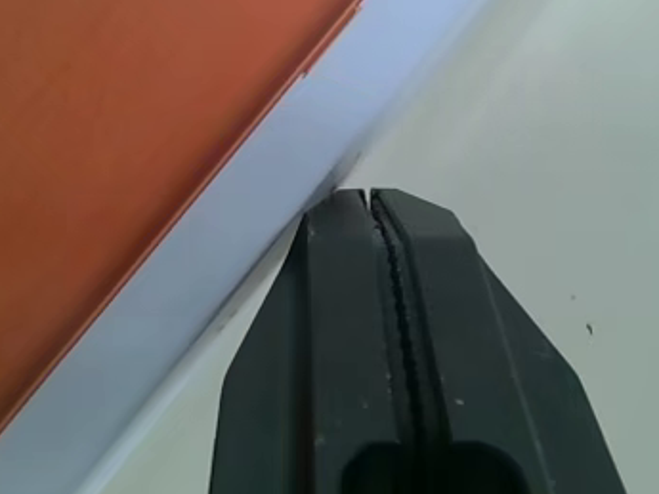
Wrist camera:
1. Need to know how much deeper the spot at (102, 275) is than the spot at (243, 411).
Approximately 2.6 centimetres.
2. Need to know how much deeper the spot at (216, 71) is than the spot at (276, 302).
Approximately 2.0 centimetres.
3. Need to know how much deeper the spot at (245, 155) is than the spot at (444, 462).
Approximately 2.5 centimetres.
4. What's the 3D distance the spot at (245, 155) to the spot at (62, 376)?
It's about 3.2 centimetres.
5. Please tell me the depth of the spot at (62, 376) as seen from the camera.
Around 8.2 centimetres.
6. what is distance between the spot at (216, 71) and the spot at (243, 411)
About 4.7 centimetres apart.
